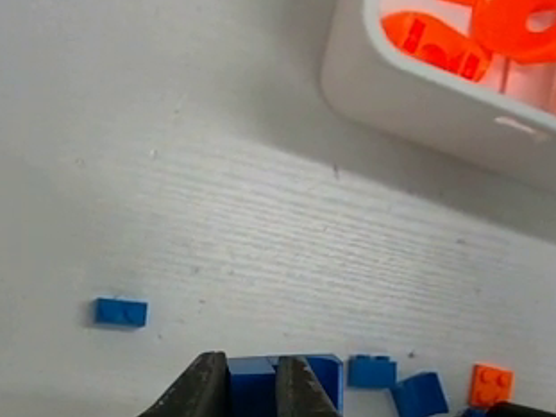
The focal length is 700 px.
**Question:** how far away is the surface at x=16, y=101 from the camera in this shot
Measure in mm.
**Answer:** around 228 millimeters

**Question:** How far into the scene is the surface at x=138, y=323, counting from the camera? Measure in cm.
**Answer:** around 21.9 centimeters

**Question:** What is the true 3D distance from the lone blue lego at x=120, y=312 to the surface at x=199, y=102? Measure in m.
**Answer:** around 0.077 meters

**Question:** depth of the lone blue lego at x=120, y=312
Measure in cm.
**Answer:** around 21.8 centimeters

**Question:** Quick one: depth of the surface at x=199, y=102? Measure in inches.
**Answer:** around 9.7 inches

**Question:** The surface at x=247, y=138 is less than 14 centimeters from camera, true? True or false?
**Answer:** false

